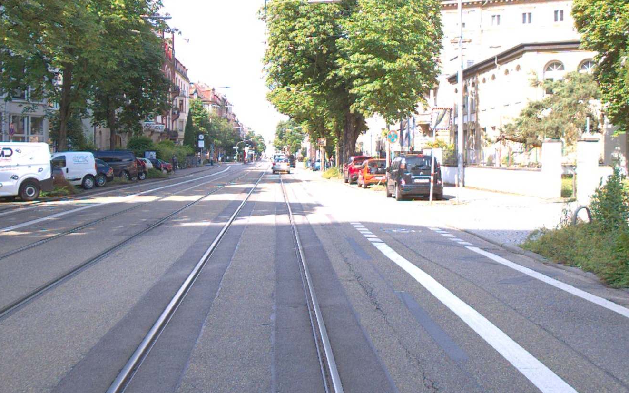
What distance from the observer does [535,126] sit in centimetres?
4087

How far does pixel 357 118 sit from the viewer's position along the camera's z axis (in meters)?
55.5

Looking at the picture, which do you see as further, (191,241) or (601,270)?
(191,241)

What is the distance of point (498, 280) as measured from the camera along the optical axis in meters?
9.90

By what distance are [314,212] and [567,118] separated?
77.6 feet

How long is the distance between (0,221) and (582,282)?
42.7 ft

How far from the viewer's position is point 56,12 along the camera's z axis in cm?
3024

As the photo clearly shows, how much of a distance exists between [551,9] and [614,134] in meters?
32.5

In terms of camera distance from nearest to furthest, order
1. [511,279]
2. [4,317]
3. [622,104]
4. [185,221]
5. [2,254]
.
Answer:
1. [4,317]
2. [511,279]
3. [2,254]
4. [185,221]
5. [622,104]

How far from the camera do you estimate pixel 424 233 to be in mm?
16224

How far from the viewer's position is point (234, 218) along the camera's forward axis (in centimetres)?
1855

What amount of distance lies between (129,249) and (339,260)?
3.48 metres

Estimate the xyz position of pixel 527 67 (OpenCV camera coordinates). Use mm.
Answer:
(13156, -7583, 47394)

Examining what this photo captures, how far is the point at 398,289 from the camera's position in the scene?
9.08 m

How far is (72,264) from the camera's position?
418 inches

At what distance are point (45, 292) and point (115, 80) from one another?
43.9 meters

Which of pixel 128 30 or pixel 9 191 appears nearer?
pixel 9 191

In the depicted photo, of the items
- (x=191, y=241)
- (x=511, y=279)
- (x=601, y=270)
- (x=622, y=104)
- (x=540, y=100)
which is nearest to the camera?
(x=511, y=279)

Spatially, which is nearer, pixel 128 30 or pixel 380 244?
pixel 380 244

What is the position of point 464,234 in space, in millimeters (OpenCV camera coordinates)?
(3207, 776, 16606)

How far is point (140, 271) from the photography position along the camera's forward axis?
10063 millimetres

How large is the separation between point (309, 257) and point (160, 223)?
6308 millimetres

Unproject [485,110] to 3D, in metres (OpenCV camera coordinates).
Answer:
(12.48, -6.00, 56.36)
